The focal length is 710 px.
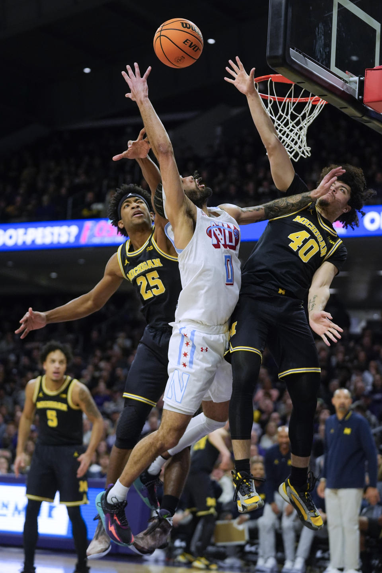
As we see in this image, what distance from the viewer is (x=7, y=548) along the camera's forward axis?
1084cm

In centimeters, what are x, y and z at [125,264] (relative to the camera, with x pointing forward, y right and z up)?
(609, -57, 19)

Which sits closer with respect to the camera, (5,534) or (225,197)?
(5,534)

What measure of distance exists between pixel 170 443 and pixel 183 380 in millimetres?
511

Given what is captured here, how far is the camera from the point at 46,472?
810 cm

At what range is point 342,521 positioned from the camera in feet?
28.1

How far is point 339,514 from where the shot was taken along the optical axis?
862cm

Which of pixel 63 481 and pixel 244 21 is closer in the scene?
pixel 63 481

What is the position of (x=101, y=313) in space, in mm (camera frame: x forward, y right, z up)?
(23156, -2921, -891)

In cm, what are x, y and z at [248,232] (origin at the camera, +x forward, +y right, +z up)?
(1662, 136, 126)

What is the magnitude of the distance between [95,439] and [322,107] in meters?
4.43

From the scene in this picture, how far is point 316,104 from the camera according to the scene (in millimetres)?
6359

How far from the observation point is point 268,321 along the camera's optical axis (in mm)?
5137

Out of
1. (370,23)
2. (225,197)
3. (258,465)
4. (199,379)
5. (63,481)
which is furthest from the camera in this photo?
(225,197)

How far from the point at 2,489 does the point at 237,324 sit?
7.29m

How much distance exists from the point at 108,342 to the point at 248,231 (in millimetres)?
6324

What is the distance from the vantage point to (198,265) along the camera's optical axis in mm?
5164

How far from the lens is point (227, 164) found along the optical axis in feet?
68.5

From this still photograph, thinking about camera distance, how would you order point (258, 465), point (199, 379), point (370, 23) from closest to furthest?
point (199, 379), point (370, 23), point (258, 465)

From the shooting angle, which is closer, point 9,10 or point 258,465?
point 258,465

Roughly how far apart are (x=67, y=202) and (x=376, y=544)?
12.9 m

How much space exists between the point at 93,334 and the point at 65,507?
35.1ft

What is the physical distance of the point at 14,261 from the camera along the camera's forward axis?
21.1 meters
